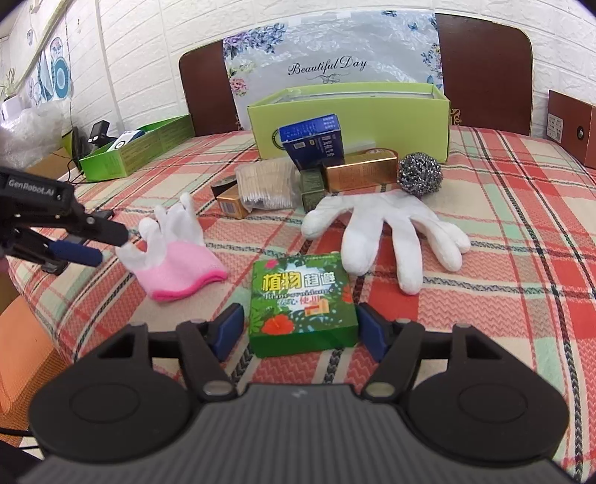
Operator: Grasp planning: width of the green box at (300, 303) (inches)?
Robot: 2.0
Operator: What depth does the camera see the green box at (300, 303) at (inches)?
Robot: 5.3
